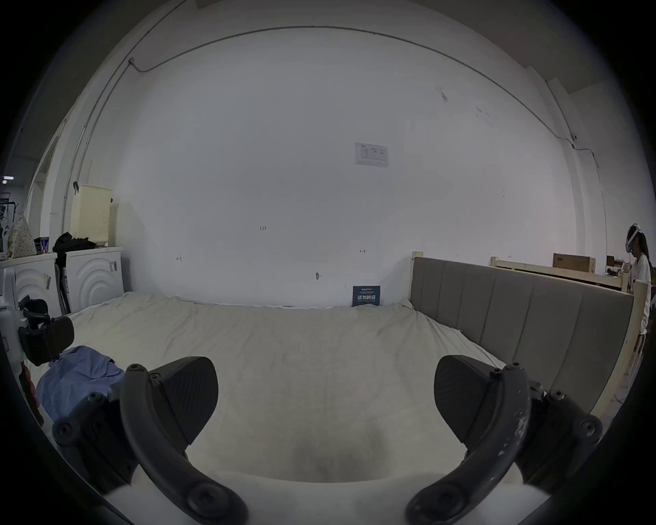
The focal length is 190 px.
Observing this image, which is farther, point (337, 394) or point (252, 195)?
point (252, 195)

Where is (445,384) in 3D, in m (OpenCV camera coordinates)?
(0.056, 0.058, 0.070)

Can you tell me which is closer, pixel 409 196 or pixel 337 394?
pixel 337 394

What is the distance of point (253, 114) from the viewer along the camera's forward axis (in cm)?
102.6

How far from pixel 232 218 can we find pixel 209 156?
1.656ft

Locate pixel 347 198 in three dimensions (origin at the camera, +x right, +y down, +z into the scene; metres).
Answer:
(0.121, -0.395, 1.140)

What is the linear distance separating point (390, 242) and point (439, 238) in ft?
1.268

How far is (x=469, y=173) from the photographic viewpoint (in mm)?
1173

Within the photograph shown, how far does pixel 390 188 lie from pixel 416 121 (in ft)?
2.124

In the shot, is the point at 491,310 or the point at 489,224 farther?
the point at 489,224

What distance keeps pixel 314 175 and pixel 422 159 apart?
781 millimetres

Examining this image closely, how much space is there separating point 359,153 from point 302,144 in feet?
1.209

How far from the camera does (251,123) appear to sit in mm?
1034

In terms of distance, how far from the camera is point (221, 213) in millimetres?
1090

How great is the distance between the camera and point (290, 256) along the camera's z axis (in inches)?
45.17

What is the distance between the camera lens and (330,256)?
45.84 inches

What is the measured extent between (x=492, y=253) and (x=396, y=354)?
4.551ft

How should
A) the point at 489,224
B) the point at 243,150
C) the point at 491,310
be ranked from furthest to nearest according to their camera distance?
the point at 489,224 → the point at 243,150 → the point at 491,310

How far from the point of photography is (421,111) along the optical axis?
3.622 ft

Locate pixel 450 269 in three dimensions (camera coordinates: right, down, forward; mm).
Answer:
(529, 29, 731)

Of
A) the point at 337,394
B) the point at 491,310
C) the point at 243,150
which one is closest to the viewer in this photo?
the point at 337,394

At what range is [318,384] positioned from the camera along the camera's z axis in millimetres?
440

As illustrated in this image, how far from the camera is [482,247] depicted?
48.45 inches
